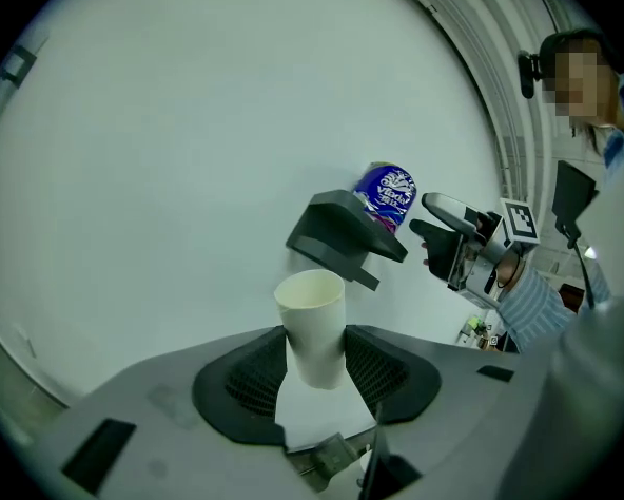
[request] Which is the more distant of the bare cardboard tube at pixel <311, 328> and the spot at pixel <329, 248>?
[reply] The spot at pixel <329, 248>.
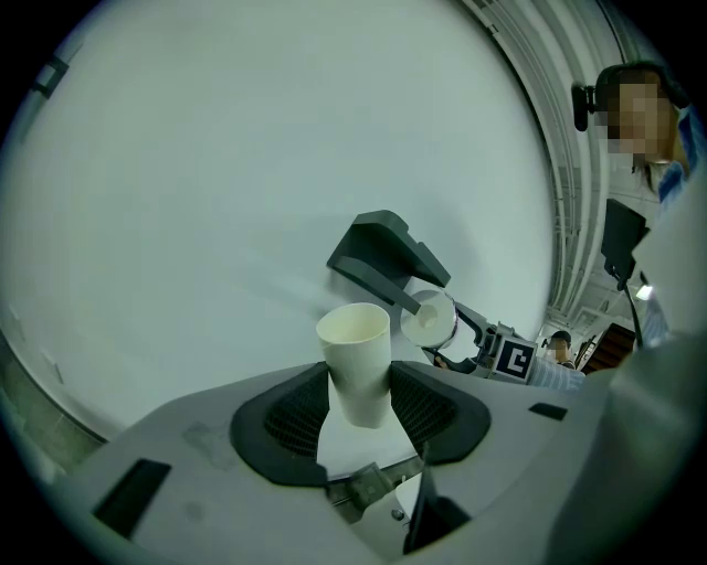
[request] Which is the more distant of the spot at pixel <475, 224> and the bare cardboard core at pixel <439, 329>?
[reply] The spot at pixel <475, 224>.
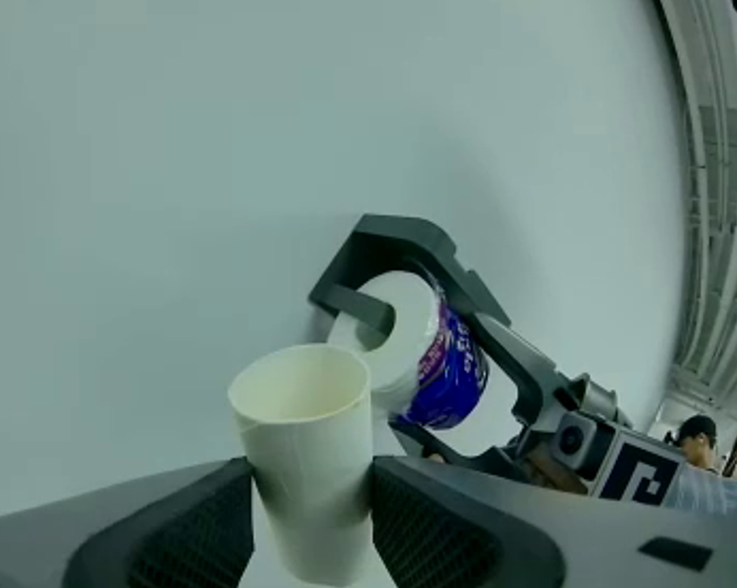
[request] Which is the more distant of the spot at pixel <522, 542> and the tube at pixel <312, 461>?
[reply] The tube at pixel <312, 461>.
